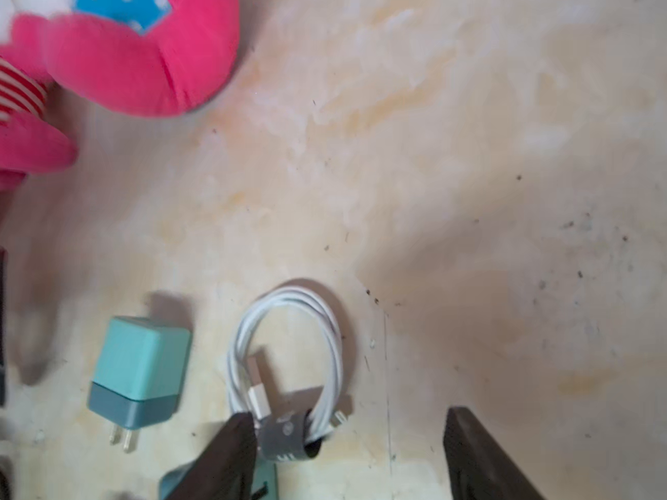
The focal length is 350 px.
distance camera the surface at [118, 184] The depth is 25.9 centimeters.
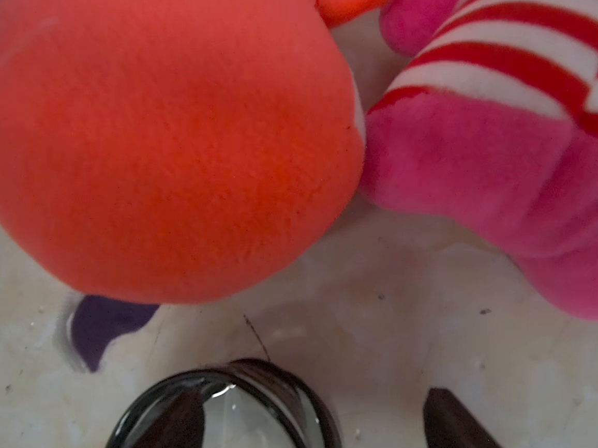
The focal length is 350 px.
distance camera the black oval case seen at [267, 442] The depth is 13.9 centimeters.
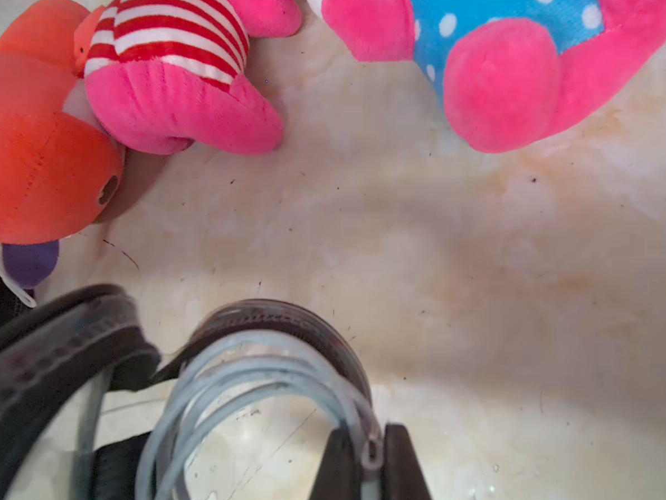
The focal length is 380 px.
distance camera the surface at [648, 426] The depth is 13.8 centimeters.
